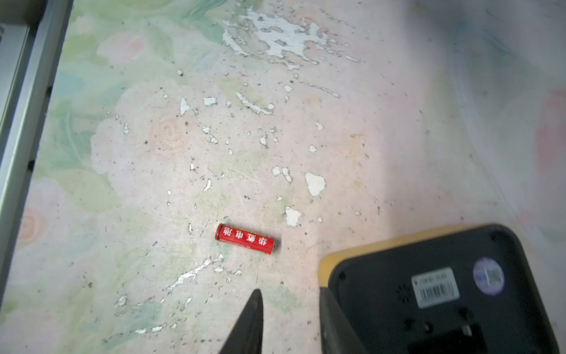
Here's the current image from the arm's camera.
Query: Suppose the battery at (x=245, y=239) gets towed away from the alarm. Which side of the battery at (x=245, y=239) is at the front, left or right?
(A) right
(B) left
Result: B
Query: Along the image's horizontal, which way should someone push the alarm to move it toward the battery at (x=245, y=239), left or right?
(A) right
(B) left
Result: B
